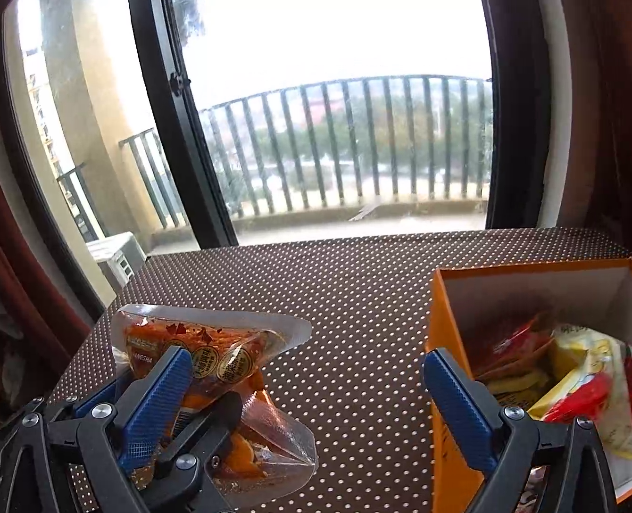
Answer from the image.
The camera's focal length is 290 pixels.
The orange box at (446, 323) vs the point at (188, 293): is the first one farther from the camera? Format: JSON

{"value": false}

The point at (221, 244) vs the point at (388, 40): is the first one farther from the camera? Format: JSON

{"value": true}

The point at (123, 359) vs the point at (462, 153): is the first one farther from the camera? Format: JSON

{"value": false}

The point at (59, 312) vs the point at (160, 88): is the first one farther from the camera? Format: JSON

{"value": true}

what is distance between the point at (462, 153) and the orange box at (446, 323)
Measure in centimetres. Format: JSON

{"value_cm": 53.4}

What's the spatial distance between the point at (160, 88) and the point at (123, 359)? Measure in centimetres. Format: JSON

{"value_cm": 61.0}

